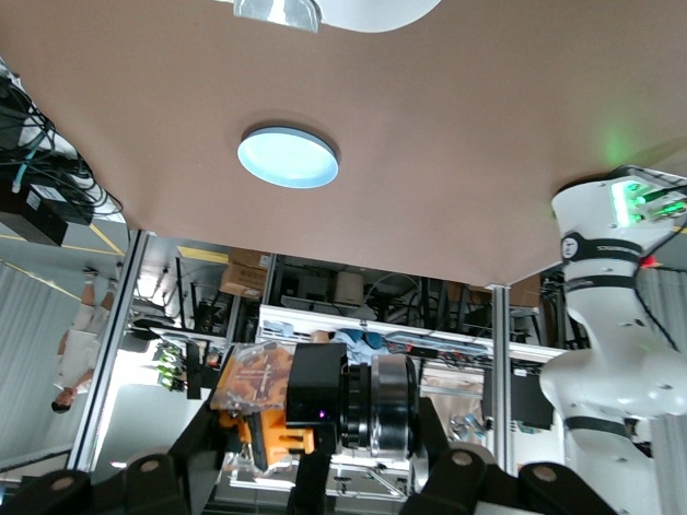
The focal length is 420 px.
So how far is the spot at (x=414, y=72) from the blue plate seen at (x=288, y=155)?
Answer:
Around 305 mm.
So how far is the spot at (x=503, y=360) from the orange switch seen at (x=264, y=420)?
Answer:
Around 1479 mm.
So how far is the spot at (x=279, y=362) from the spot at (x=485, y=127)?
Answer:
Around 611 mm.
